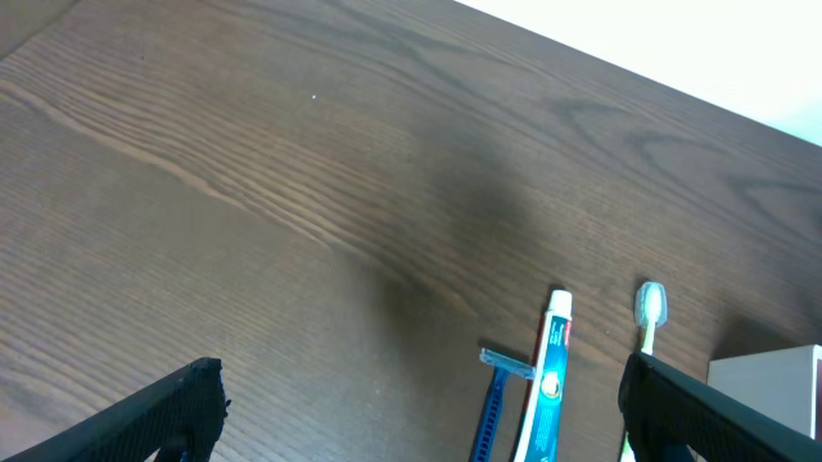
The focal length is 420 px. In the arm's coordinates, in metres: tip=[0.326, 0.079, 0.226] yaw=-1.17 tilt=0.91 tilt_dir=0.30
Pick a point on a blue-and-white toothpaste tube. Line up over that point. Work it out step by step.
Blue-and-white toothpaste tube: pixel (532, 431)
Spot straight below the gripper: (371, 413)
Gap right in the image ≈ 0.117 m
Gap up in the image ≈ -0.011 m
Image right, in the arm's axes = (cos(yaw), sin(yaw)) = (cos(-1.17), sin(-1.17)) = (0.390, -0.921)
Image up, in the arm's axes = (-sin(yaw), cos(yaw)) = (0.921, 0.390)
Move = gap right · image right + gap up · image up = 0.117 · (0.390, -0.921) + (-0.011) · (0.921, 0.390) = (0.035, -0.112) m
Goal = tip + move = (0.326, 0.079) + (0.035, -0.112) = (0.361, -0.033) m
Length of the move = √(0.035² + (-0.112)²) = 0.117 m
Lined up before moving (within 0.02 m)? 0.117 ≥ 0.02, so no
